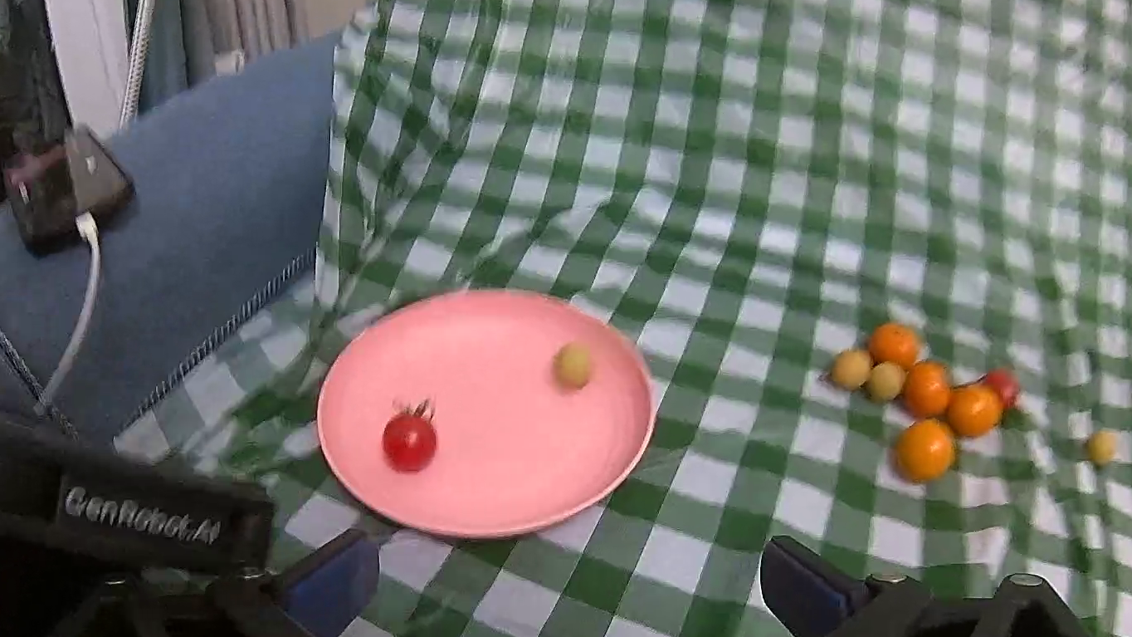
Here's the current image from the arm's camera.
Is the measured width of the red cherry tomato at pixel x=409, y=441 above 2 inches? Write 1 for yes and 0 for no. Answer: 0
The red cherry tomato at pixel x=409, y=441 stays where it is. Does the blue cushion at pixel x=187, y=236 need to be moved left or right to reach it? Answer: right
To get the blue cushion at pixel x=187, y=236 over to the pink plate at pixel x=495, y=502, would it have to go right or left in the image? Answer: right
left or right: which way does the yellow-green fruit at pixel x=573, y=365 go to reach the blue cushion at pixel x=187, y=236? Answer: left
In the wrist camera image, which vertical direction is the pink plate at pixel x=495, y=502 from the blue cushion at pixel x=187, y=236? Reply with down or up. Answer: down
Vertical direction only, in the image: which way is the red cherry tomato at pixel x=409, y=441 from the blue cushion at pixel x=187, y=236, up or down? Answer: down
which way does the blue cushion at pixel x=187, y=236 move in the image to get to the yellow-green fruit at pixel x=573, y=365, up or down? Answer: down
